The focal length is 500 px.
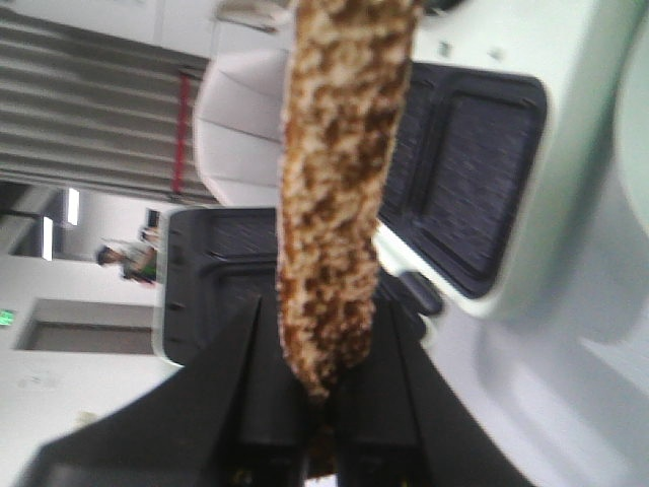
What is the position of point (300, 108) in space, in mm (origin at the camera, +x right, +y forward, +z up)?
(-3, 65, 15)

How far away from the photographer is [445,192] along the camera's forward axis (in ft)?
1.181

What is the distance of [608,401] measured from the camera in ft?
0.926

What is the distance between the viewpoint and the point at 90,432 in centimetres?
6.6

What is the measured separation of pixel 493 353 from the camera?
1.236ft

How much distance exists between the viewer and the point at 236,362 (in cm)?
8.3

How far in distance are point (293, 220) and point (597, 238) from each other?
286 mm

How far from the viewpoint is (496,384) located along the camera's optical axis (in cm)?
37.0

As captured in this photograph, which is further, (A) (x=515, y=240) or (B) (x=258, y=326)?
(A) (x=515, y=240)

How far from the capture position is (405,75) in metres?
0.064

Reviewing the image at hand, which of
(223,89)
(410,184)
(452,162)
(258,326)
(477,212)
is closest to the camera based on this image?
(258,326)

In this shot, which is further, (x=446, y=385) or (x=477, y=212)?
(x=477, y=212)

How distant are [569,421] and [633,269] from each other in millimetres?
102

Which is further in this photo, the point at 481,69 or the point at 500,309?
the point at 481,69

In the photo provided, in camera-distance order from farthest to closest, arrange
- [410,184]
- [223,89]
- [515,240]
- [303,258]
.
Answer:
[223,89], [410,184], [515,240], [303,258]

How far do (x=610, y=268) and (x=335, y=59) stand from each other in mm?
287

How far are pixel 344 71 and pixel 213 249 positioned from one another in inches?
13.78

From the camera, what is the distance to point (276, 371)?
87 millimetres

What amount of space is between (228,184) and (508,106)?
1.167 metres

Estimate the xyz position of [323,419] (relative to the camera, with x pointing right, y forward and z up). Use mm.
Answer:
(0, 91, -36)

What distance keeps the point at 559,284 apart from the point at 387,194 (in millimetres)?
164

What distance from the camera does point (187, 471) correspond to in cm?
5.9

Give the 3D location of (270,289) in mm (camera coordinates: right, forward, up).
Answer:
(-40, 359, -50)
